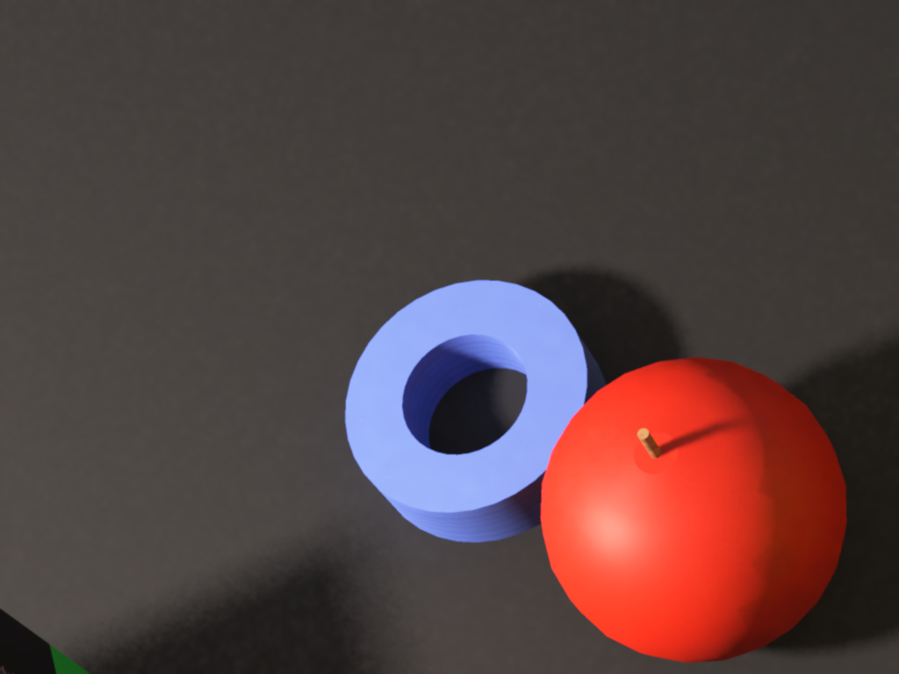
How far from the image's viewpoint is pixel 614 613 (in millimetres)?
545

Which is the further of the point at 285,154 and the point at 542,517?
the point at 285,154

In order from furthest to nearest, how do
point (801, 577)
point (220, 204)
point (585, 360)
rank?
1. point (220, 204)
2. point (585, 360)
3. point (801, 577)

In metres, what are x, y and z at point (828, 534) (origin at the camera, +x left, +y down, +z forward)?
(-0.081, 0.042, 0.544)

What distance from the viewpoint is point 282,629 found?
0.621m

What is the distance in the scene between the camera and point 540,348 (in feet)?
1.999

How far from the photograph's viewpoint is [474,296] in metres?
0.622

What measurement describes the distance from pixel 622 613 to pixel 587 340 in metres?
0.103

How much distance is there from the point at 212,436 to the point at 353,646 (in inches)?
2.92

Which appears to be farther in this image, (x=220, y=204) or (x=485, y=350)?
(x=220, y=204)

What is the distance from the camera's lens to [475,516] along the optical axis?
23.60 inches

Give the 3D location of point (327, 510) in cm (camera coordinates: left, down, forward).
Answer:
(3.0, 4.3, 63.2)

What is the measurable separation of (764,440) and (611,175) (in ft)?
0.426

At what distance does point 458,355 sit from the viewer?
627mm

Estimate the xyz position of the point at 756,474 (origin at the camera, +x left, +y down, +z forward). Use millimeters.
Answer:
(-65, 29, 534)

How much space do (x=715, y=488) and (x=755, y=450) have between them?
0.041ft

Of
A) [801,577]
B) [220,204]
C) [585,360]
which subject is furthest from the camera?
[220,204]

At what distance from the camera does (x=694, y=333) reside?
61.9cm

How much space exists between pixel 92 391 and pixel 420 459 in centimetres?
11.0

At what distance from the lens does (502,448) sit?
23.65 inches

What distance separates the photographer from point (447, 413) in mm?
633

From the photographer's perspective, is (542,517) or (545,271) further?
(545,271)

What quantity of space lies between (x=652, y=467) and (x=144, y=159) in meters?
0.223
